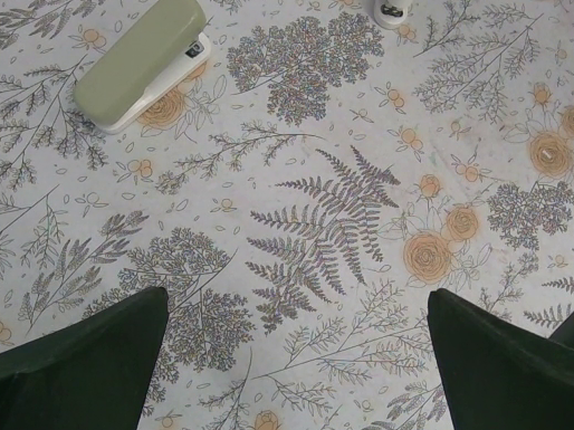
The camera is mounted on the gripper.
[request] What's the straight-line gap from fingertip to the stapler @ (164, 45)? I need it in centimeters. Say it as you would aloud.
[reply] Twenty-two centimetres.
